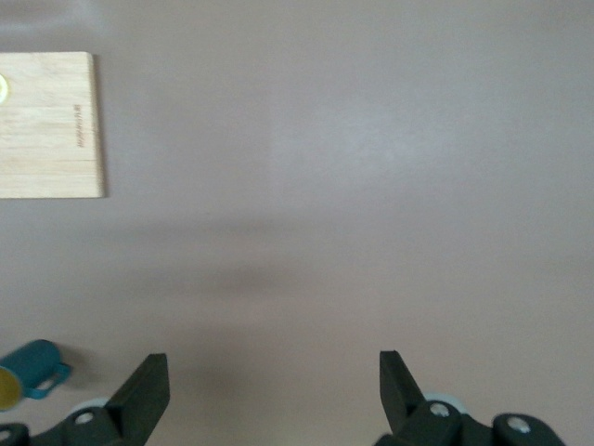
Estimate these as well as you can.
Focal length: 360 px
How far off is the surface at [192, 134] from whoever took this picture? Measure in cm. Format: JSON
Answer:
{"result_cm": 60.9}
How far away from the viewer does the surface at [148, 119] sit? Measure in cm. Format: JSON
Answer:
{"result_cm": 60.8}
Estimate the camera's range to the surface at [329, 149]. Measure in cm. Format: JSON
Answer:
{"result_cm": 60.1}
From where this photo was taken, how far away is the surface at [452, 88]? Measure in cm. Format: JSON
Answer:
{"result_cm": 57.8}
What's the distance from my viewpoint to the surface at [302, 207]? Measure in cm. Format: JSON
Answer:
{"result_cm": 61.7}
